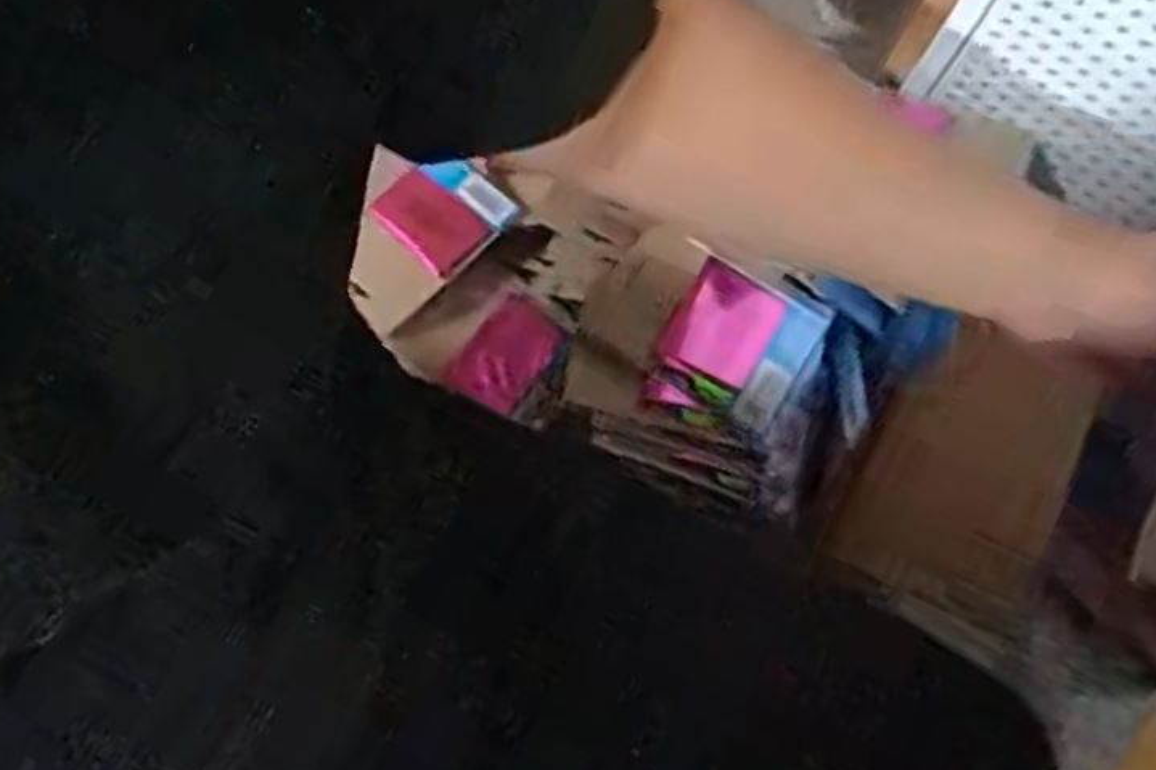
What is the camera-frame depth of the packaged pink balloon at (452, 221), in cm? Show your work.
Edges: (403, 171), (483, 250)
Physical size across the line of sight ≈ 9.1 cm
Apparent size = √((483 - 403)² + (250 - 171)²) = 112 px
Focal length ≈ 1000 px
Depth = focal length · physical size / apparent size = 1000 · 9.1 / 112 = 81.2 cm
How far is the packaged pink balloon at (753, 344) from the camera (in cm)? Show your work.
Edges: (689, 287), (818, 370)
Physical size across the line of sight ≈ 11.0 cm
Apparent size = √((818 - 689)² + (370 - 287)²) = 153 px
Depth = focal length · physical size / apparent size = 1000 · 11.0 / 153 = 71.9 cm
